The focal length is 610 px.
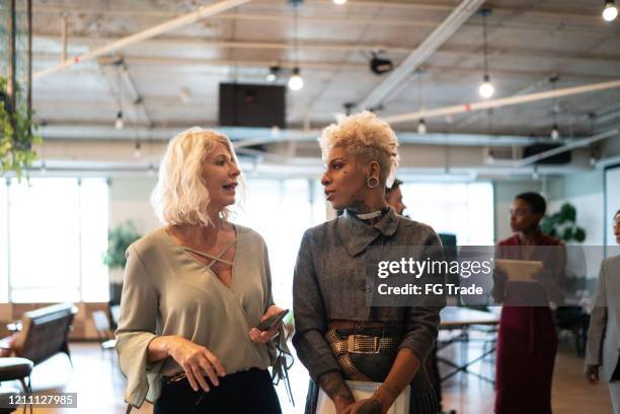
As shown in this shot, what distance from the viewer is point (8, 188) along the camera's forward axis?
535 inches

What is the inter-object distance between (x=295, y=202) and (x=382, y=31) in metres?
7.84

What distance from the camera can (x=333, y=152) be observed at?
187cm

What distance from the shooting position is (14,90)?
393 centimetres

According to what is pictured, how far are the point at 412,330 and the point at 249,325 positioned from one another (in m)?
0.49

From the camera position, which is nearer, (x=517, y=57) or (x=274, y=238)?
(x=517, y=57)

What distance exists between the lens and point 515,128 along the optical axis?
12.5m

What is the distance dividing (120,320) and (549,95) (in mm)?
6149

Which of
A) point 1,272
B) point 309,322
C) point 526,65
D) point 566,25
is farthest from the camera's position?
point 1,272

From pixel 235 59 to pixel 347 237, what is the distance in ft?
21.9

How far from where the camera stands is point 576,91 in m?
6.71

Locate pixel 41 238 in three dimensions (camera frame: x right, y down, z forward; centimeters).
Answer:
(-610, 72, 1376)

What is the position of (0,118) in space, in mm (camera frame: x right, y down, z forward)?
(-1838, -526, 3600)

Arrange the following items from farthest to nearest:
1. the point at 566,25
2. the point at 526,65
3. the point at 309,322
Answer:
the point at 526,65 > the point at 566,25 > the point at 309,322

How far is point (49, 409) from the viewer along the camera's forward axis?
20.6ft

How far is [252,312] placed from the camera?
186 centimetres

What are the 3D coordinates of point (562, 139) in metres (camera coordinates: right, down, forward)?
(5.37, -1.43, 12.88)

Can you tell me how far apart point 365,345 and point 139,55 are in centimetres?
698

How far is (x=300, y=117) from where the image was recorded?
1167cm

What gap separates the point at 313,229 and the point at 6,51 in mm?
3148

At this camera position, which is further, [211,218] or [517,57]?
[517,57]

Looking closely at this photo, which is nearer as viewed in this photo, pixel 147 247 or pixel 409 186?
pixel 147 247

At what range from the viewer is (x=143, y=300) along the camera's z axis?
5.84 feet
